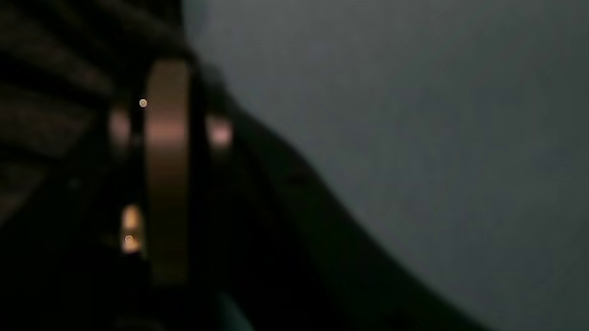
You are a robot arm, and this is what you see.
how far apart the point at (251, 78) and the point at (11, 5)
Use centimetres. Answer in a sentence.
The point at (251, 78) and the point at (11, 5) sit about 5.8 centimetres from each other.
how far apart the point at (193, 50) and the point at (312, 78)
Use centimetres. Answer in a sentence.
The point at (193, 50) and the point at (312, 78) sit about 2.7 centimetres from each other.
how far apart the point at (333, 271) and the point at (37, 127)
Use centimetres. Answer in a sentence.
The point at (333, 271) and the point at (37, 127) sit about 7.7 centimetres from each other.
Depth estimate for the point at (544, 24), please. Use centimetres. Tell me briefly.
The point at (544, 24) is at a depth of 11.6 centimetres.
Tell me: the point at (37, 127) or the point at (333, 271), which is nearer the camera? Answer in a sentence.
In this photo, of the point at (37, 127) and the point at (333, 271), the one closer to the camera is the point at (333, 271).
